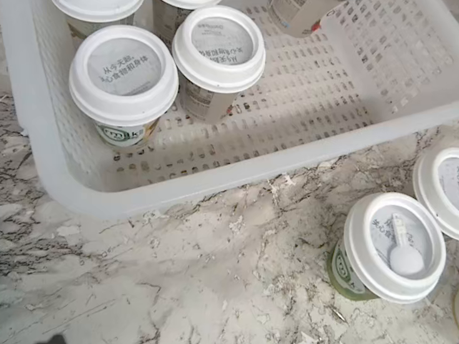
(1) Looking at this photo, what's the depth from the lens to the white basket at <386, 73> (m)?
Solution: ~0.409 meters
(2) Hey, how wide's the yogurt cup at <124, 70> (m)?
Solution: ~0.066 meters
